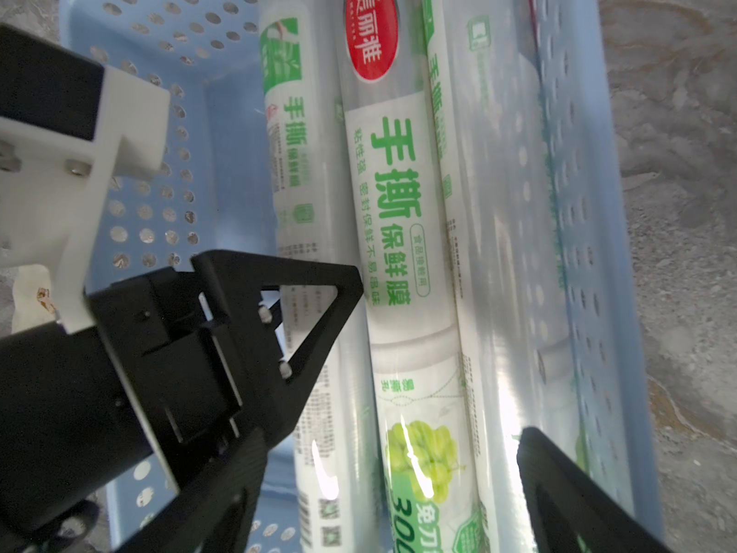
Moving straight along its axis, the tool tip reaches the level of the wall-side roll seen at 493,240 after 6 cm.
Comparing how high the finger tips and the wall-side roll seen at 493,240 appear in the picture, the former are lower.
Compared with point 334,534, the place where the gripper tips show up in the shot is higher.
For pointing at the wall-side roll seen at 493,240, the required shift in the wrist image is up.
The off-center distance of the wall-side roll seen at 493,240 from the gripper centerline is 4 cm to the right.
